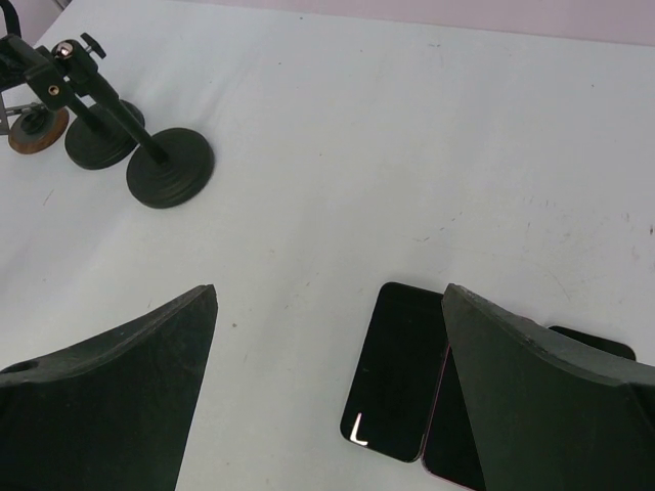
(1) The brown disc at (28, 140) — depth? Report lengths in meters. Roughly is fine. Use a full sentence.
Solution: In camera coordinates, the brown disc at (28, 140) has a depth of 0.57 m.
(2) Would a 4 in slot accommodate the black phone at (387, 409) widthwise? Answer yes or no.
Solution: yes
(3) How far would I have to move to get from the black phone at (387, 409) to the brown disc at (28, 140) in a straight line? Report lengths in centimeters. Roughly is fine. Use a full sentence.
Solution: Measured point to point, the black phone at (387, 409) and the brown disc at (28, 140) are 61 cm apart.
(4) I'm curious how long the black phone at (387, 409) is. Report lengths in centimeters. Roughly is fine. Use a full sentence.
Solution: The length of the black phone at (387, 409) is about 15 cm.
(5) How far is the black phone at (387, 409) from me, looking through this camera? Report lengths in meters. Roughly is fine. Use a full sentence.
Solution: From where the picture was taken, the black phone at (387, 409) is about 0.34 m away.
